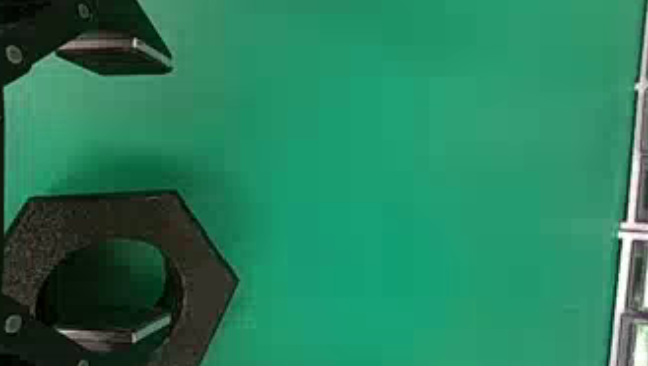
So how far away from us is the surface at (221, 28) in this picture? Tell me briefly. Depth: 0.236 m.
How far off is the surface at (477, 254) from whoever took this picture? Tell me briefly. Looks like 0.329 m.
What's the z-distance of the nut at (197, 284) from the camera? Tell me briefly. Estimated at 0.183 m.
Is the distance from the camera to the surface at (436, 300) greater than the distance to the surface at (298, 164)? yes
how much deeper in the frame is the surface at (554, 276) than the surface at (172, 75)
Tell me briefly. The surface at (554, 276) is 0.152 m farther back.
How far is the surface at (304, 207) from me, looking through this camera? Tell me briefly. It's about 0.257 m away.
